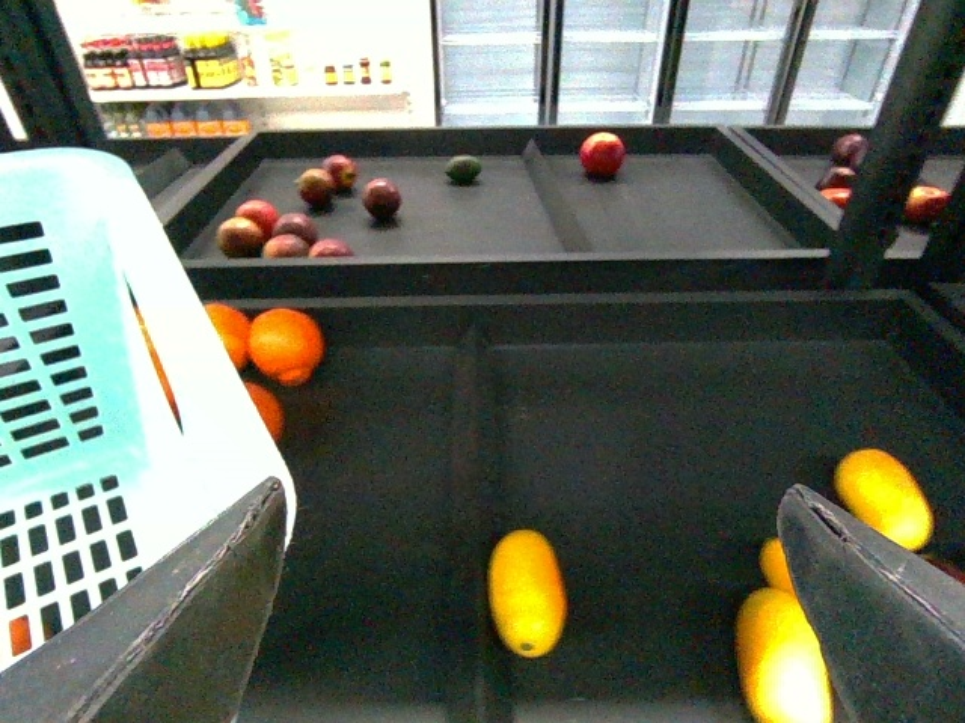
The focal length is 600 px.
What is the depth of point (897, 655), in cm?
7.5
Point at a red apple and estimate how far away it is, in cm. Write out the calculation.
Location: (602, 151)
Edges: (579, 155), (624, 155)
Apparent span = 624 - 579 = 45 px
Physical span ≈ 8.7 cm
Depth = focal length * physical span / apparent span = 600 * 8.7 / 45 = 116.0 cm
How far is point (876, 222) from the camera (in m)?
0.749
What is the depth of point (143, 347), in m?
0.353
